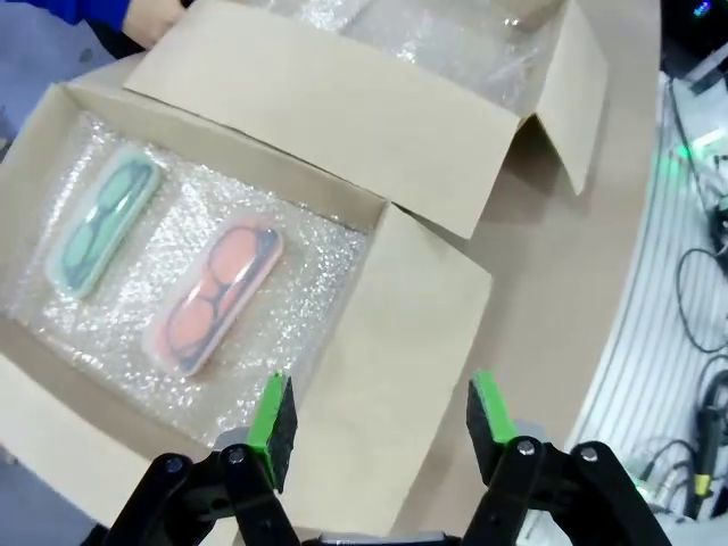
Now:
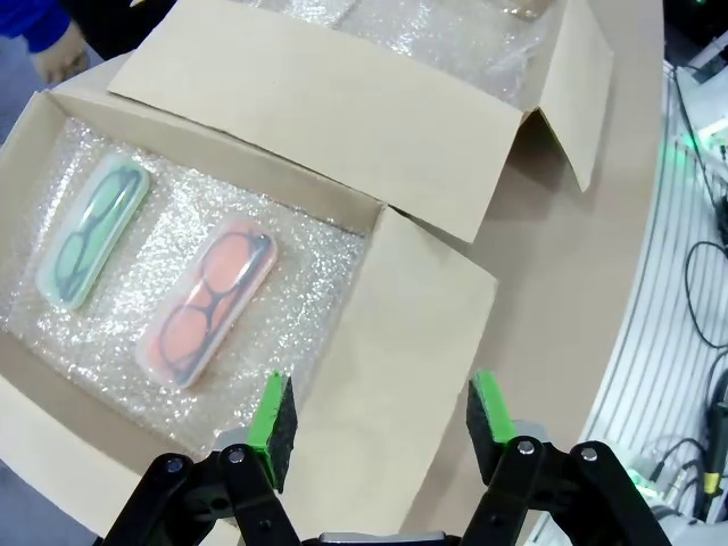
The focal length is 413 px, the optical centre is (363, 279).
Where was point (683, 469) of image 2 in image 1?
[673, 469]
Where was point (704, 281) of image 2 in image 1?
[696, 287]
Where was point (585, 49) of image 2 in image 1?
[581, 60]
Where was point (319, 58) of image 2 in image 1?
[328, 62]
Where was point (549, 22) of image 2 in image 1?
[547, 34]
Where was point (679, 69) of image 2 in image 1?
[675, 82]
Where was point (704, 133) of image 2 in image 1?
[698, 144]
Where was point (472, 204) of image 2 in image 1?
[470, 203]
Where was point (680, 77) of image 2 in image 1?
[676, 89]
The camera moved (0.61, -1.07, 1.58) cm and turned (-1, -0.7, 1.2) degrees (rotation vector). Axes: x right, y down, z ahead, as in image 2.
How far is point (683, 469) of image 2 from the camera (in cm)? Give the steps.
Same point in image 1: (673, 469)
Lens distortion: too large to triangulate
Estimated depth ≈ 47.1 cm
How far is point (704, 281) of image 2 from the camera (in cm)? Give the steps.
Same point in image 1: (696, 287)
Lens distortion: too large to triangulate
Estimated depth ≈ 55.9 cm
